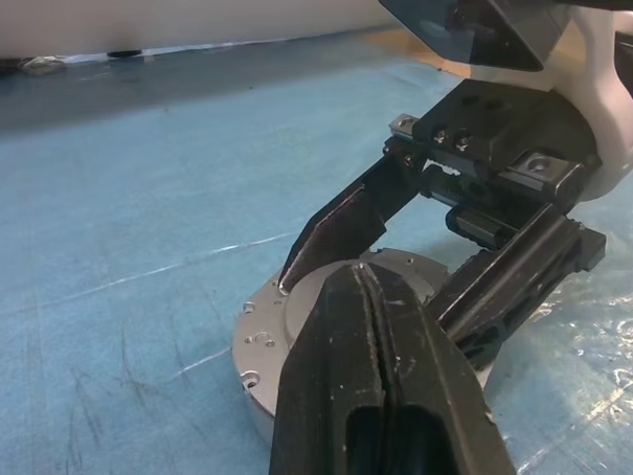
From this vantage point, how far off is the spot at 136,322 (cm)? 19.6 cm
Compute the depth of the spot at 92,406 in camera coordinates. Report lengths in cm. 16.1 cm
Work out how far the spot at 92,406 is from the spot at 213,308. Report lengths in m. 0.067 m
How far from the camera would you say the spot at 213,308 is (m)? 0.204 m
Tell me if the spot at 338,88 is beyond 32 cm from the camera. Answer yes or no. yes
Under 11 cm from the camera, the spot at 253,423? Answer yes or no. no
